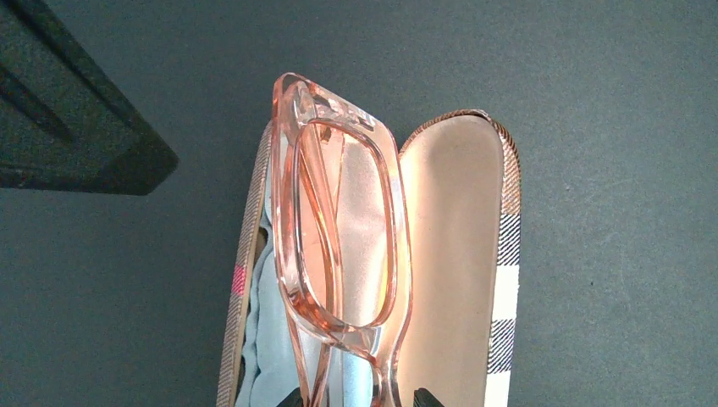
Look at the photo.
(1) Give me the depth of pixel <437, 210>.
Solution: 0.153m.
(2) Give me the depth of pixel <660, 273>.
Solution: 0.152m.
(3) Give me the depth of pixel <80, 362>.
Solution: 0.186m.
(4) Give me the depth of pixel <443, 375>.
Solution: 0.141m.
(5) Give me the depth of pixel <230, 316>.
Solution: 0.128m.
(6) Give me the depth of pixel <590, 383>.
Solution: 0.151m.
